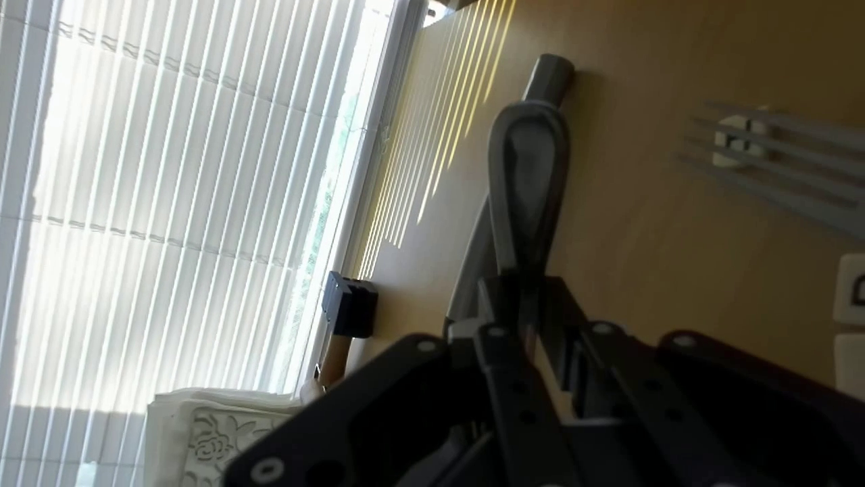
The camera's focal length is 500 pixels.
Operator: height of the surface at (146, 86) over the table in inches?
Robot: 10.9 in
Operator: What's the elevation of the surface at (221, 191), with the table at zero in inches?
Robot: 7.0 in
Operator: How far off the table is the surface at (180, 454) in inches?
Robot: 6.2 in
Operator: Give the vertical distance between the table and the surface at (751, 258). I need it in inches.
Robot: 0.0 in
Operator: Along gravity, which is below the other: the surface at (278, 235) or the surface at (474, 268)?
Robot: the surface at (474, 268)
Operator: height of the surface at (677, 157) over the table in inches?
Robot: 0.0 in
